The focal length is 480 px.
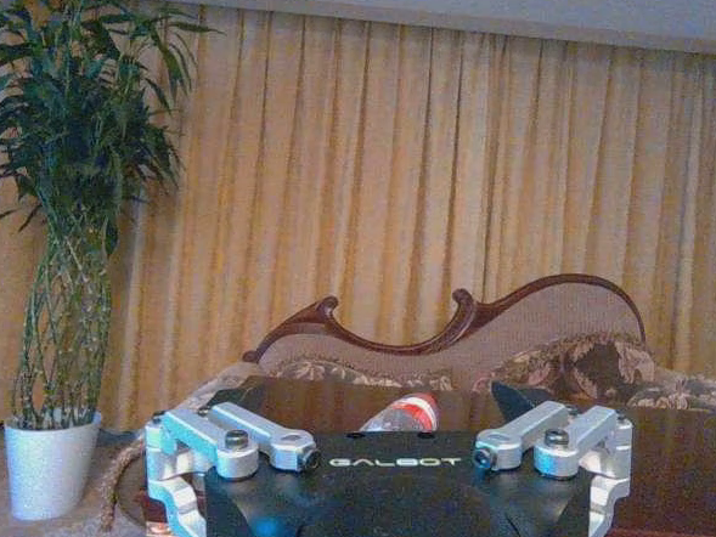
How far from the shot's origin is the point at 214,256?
254.6cm

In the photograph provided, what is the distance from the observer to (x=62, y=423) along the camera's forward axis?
1831 millimetres

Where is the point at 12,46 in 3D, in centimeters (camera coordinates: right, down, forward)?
(-123.3, -79.2, 170.6)

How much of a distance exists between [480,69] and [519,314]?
4.466 ft

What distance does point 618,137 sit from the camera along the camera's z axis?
262.5 centimetres

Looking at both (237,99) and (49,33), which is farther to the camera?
(237,99)

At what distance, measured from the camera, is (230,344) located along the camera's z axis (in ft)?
8.377

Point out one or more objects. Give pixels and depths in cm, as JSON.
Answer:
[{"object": "potted plant", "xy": [68, 225], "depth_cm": 183.2}, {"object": "bottle", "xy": [405, 412], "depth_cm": 50.3}]

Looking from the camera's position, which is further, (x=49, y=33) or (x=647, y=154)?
(x=647, y=154)

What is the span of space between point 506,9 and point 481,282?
133.8cm

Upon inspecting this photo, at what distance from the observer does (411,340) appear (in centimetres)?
254.2

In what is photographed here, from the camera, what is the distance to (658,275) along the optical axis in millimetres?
2618

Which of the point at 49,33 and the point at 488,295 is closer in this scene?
the point at 49,33

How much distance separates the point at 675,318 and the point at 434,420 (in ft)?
8.666

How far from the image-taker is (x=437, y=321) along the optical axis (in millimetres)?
2520

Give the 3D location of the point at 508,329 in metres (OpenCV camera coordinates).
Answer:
(0.632, 0.258, 2.002)

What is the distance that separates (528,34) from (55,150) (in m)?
2.318

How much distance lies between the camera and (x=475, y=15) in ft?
7.805
